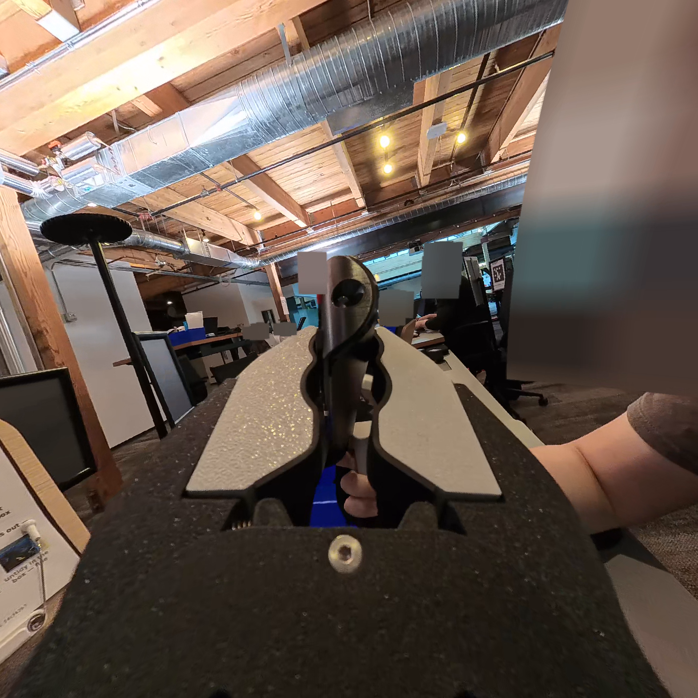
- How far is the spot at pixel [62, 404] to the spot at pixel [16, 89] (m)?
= 2.65
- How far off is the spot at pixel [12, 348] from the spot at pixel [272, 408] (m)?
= 5.15
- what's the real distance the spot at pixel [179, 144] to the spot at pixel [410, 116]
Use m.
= 3.18
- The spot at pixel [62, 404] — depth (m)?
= 0.79
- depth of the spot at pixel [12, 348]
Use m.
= 3.43
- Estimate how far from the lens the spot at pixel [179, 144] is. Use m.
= 2.27
